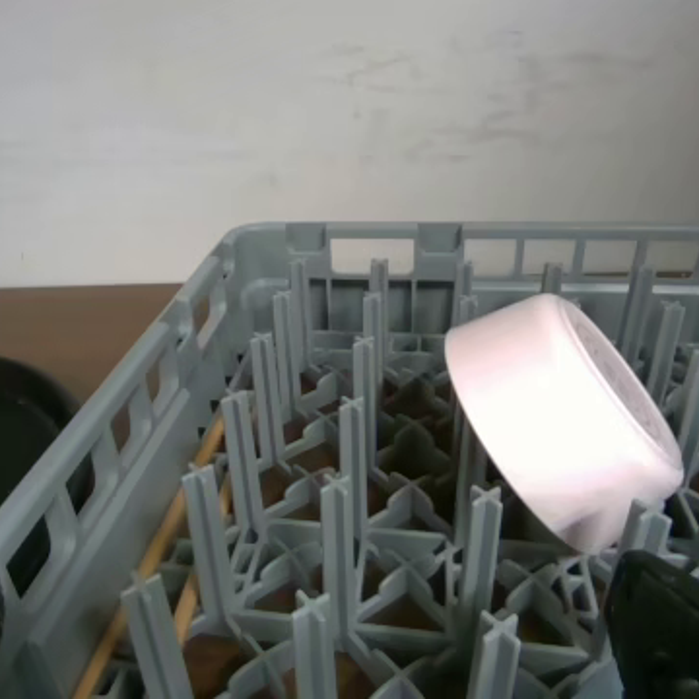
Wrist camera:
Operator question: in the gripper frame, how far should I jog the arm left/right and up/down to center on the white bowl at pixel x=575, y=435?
10.7 centimetres to the right; 6.0 centimetres down
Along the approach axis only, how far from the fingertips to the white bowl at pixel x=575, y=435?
Approximately 13.4 centimetres
